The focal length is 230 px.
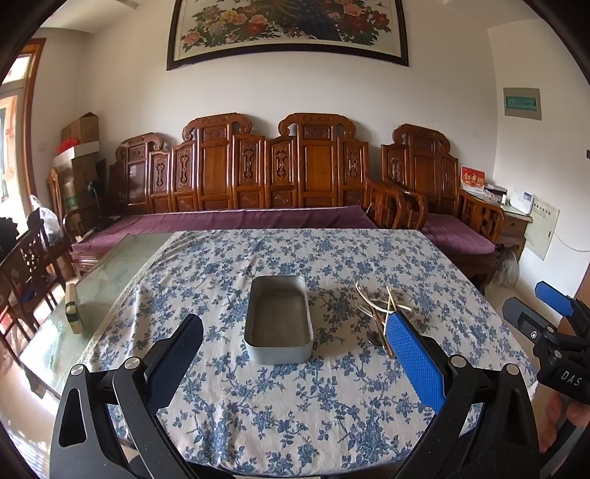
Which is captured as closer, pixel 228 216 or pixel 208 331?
pixel 208 331

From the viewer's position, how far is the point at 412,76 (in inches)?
45.54

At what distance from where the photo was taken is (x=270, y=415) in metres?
0.286

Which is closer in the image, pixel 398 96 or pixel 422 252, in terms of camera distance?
pixel 422 252

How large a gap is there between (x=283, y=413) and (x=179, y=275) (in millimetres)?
495

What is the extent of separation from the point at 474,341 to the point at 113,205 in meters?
2.320

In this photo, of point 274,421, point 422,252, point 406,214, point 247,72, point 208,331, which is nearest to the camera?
point 274,421

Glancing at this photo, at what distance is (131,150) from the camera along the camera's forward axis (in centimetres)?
135.4

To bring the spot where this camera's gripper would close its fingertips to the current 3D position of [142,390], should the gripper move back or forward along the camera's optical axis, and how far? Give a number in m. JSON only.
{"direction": "back", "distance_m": 0.076}

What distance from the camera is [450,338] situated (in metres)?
0.395

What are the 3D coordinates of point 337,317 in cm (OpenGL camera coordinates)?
(9.6, -14.7, -48.3)

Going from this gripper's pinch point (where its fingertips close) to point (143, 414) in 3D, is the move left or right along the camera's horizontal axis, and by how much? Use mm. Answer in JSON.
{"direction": "left", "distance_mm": 44}

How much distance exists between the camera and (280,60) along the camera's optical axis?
116.0 cm

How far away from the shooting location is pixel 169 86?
1.189m

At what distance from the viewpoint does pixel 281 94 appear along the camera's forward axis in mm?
1282

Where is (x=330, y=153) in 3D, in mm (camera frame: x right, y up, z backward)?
(237, 650, -1403)

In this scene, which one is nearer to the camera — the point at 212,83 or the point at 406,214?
the point at 406,214

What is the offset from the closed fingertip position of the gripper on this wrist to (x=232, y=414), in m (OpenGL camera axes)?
(-0.098, -0.224, -0.150)

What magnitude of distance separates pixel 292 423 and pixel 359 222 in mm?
1129

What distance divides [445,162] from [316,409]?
1823 millimetres

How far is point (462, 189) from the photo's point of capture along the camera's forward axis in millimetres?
1391

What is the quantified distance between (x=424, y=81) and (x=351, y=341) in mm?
1884

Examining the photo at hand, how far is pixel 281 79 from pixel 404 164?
1053 mm

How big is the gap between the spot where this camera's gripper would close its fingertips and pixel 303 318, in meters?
0.365

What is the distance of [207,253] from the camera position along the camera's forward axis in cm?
72.5

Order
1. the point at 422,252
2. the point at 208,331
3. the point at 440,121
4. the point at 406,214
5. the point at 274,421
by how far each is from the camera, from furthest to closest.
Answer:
the point at 440,121 > the point at 406,214 > the point at 422,252 > the point at 208,331 > the point at 274,421

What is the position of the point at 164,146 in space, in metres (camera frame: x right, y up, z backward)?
(-0.991, 0.797, -1.391)
